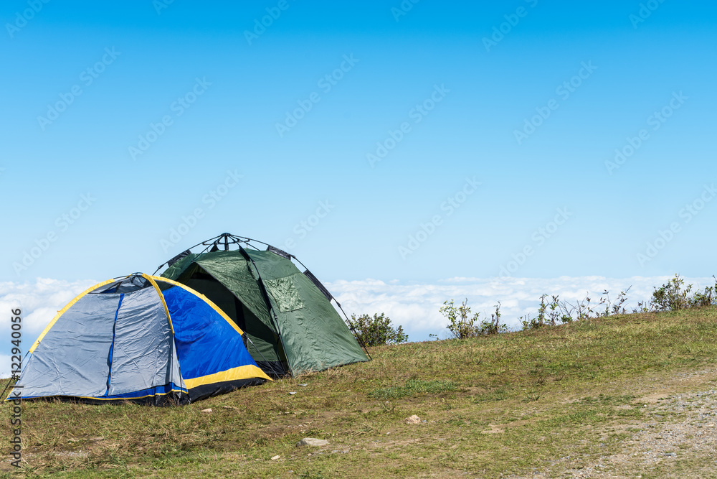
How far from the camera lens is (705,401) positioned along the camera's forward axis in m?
9.01

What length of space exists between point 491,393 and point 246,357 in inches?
208

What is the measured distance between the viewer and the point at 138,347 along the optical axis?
483 inches

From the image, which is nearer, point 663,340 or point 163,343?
point 163,343

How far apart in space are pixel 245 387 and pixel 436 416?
16.0ft

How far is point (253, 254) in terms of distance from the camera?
1488cm

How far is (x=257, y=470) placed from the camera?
7.47 m

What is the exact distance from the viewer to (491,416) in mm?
9352

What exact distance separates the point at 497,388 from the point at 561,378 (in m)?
1.33

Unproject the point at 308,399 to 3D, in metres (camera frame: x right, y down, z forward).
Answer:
(-0.93, 2.98, 11.38)

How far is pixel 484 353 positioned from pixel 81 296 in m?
9.45

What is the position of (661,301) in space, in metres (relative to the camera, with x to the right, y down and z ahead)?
(10.50, 2.16, 21.17)

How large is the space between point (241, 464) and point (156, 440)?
204cm

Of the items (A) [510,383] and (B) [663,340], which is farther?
(B) [663,340]

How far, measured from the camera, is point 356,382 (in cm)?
1262

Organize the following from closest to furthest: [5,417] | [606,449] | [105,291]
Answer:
[606,449]
[5,417]
[105,291]

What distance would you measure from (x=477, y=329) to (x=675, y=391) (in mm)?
10221

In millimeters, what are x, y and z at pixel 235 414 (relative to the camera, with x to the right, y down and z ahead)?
(-2093, 2978, 10398)

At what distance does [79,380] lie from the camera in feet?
40.2

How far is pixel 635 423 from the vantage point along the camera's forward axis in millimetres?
8234

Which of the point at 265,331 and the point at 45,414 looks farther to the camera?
the point at 265,331

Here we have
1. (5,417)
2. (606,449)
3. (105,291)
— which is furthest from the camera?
(105,291)

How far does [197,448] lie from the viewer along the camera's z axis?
28.6ft
